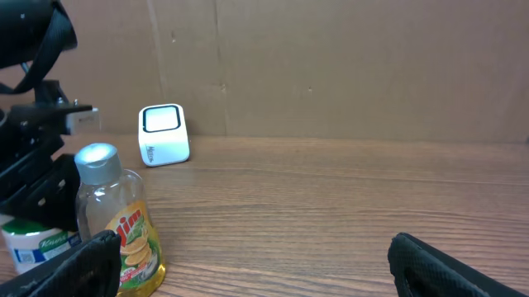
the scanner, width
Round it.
Probably around 9 centimetres.

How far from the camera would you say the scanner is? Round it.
Depth: 51 centimetres.

